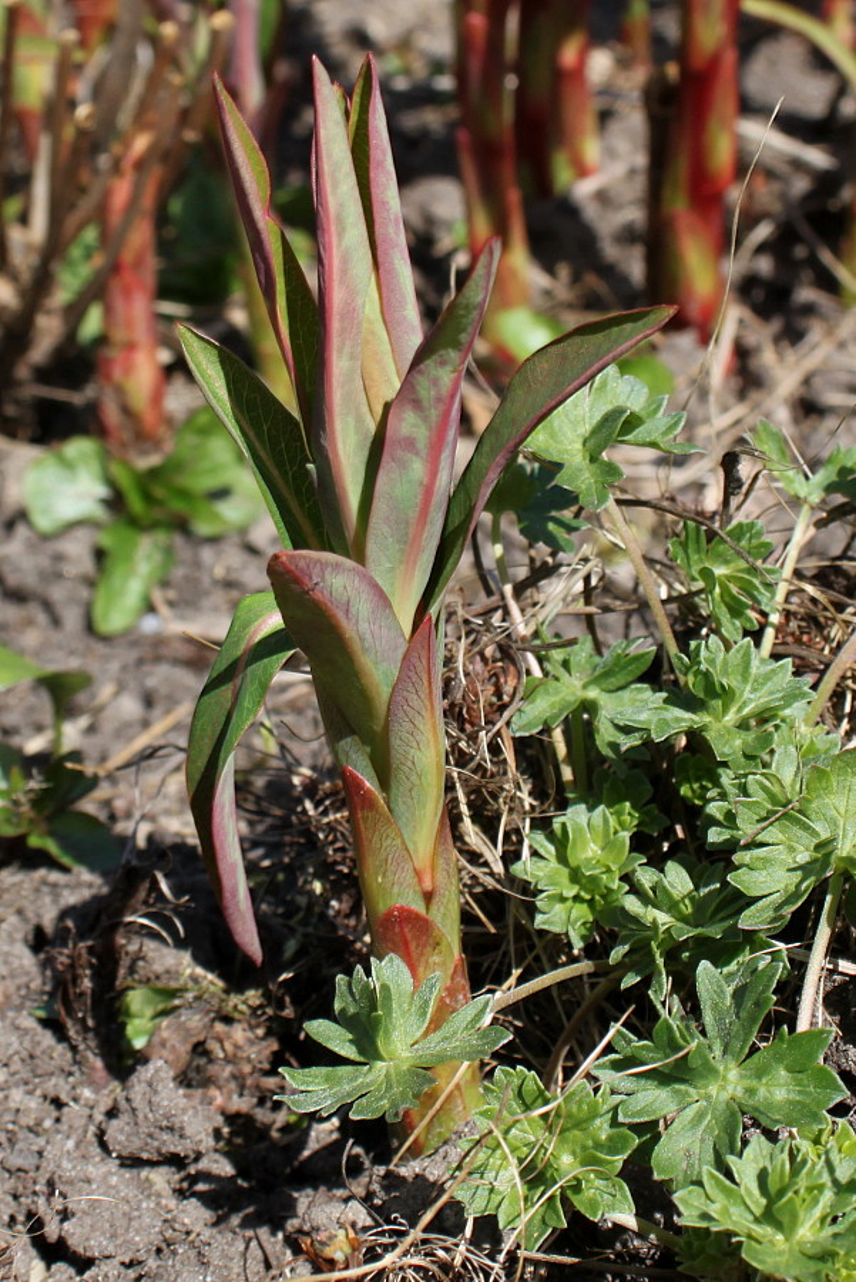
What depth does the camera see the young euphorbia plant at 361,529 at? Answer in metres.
The camera is 0.341 m from the young euphorbia plant at 361,529.

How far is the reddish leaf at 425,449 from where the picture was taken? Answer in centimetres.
The reddish leaf at 425,449 sits about 33.3 cm away.

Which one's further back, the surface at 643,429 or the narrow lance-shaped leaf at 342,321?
The surface at 643,429.

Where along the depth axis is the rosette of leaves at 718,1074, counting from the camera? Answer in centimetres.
It's 34.5 cm away.

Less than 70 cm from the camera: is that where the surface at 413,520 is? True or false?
true

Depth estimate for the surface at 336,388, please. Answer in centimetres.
Roughly 32.6 cm.

